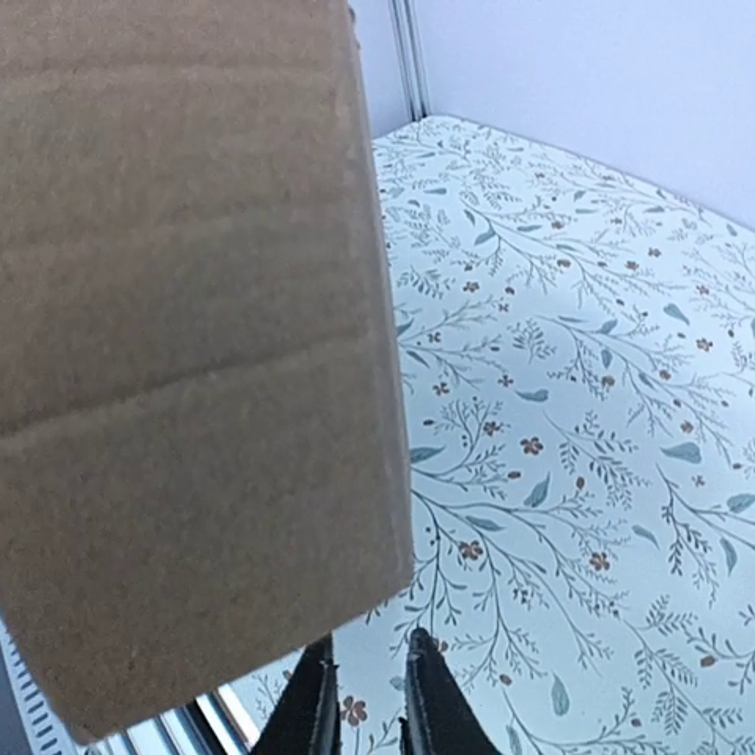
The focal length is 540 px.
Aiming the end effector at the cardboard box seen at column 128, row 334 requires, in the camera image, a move up.
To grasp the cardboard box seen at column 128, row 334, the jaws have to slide left.
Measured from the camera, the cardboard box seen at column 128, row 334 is 49 millimeters away.
